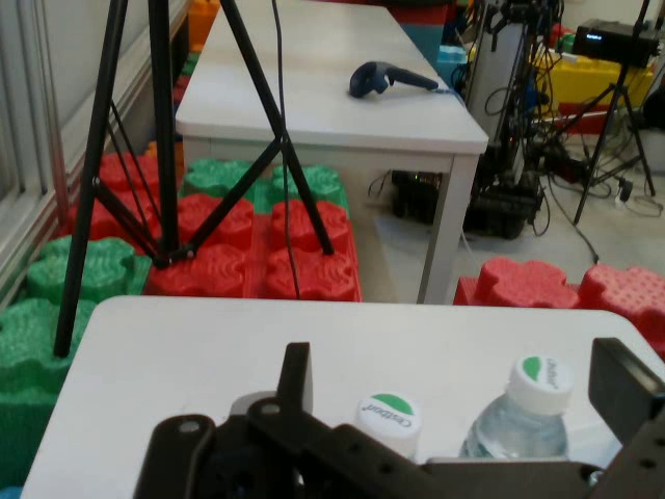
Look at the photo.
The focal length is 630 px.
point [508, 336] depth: 683 mm
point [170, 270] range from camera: 832 mm
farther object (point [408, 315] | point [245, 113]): point [245, 113]
